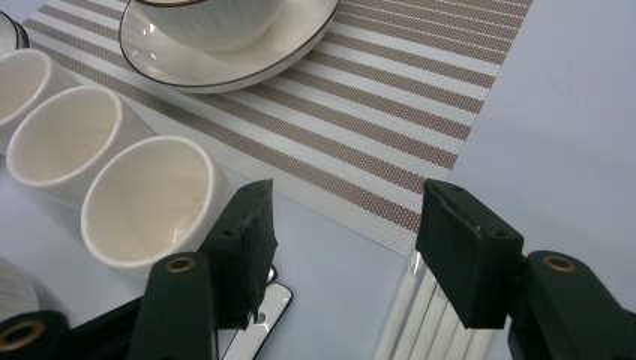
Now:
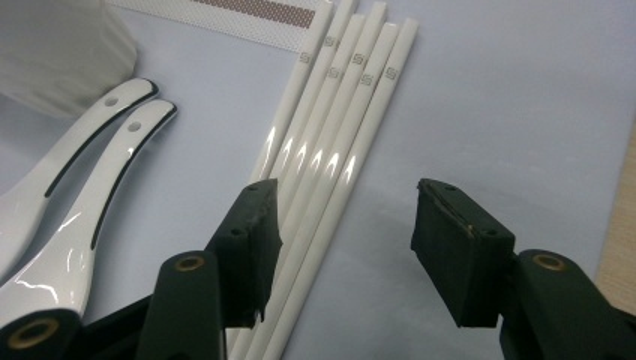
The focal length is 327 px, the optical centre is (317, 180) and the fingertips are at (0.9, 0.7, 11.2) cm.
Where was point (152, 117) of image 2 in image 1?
[275, 309]
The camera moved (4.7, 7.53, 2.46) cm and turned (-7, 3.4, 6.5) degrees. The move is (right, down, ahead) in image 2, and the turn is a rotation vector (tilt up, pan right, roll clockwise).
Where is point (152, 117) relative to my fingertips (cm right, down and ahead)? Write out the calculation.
Same point in image 1: (275, 309)
Lens distortion: small
Without the rotation = (275, 309) rotated by (7, -3.4, -6.5) degrees = (269, 270)
Parallax in y = 270 − 117 = 153 px
Pixels from centre = 270 − 180 = 90 px
Depth = (focal length × move down − pixels from centre × move ahead) / parallax = (327 × 7.53 − 90 × 2.46) / 153 = (2462.31 − 221.4) / 153 = 2240.91 / 153 = 14.6 cm
Right of the camera = (x − centre x) × depth / focal length = (152 − 317) × 14.6 / 327 = -7.4 cm
Down from the camera = (y − centre y) × depth / focal length = (117 − 180) × 14.6 / 327 = -2.8 cm
Offset = (right, down, depth) − fingertips = (-7.4, -2.8, 14.6) − (0.9, 0.7, 11.2) = (-8.3, -3.5, 3.4) cm
Between the fingers? no
